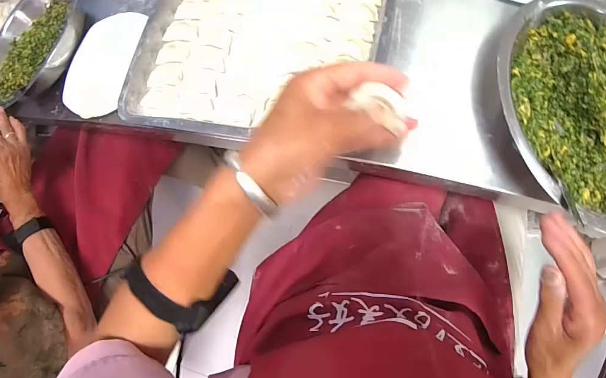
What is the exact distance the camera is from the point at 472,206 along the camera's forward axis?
0.494 m

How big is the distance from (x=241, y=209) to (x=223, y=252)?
3.9 cm

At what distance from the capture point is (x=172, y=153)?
2.279 ft

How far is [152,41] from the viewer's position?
47.6 centimetres

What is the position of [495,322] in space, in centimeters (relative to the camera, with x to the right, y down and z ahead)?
(23.2, 15.8, 38.5)

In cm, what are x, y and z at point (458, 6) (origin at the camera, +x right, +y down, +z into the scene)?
(78.2, -95.8, 163.1)

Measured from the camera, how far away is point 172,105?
0.463m

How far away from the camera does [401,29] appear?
17.32 inches

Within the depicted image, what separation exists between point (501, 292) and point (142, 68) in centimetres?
57.6

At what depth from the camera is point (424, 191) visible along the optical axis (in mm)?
521

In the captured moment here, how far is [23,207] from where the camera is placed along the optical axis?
43.0 centimetres

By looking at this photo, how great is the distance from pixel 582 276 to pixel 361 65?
0.751 ft

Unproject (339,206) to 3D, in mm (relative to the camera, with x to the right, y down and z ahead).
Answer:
(49, 23, 493)

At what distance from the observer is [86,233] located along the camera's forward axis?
52.0 cm

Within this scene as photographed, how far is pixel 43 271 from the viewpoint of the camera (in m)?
0.411

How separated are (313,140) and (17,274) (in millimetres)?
452
